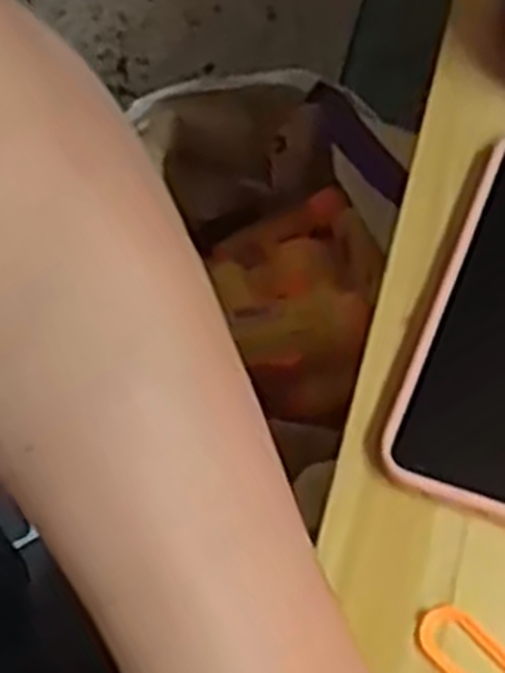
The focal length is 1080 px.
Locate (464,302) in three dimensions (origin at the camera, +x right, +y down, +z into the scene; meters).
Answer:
(0.141, -0.023, 0.713)

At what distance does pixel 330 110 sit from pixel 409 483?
655 millimetres

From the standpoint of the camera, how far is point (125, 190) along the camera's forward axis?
25.7 cm

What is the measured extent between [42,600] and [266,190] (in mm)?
498

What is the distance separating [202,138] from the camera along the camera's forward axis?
3.314 ft

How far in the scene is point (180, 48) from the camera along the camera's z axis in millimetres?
1481

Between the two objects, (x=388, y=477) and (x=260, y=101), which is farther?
(x=260, y=101)

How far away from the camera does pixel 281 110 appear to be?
1.00 meters

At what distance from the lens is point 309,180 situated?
104.0cm

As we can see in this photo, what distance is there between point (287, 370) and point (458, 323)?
155 mm

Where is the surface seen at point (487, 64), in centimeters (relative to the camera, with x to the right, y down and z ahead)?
(10.6, -12.2, 48.5)

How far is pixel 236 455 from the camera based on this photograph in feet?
0.81

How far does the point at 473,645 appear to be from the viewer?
37.0 cm

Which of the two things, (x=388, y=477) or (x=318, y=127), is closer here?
(x=388, y=477)

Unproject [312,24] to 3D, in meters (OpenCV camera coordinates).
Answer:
(0.083, -0.423, 1.493)

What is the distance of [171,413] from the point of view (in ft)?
0.79

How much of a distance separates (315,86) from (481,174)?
56.0cm

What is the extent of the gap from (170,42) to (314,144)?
52.5 centimetres

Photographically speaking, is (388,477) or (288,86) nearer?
(388,477)

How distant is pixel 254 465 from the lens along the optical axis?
0.25m

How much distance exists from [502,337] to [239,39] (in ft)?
2.90
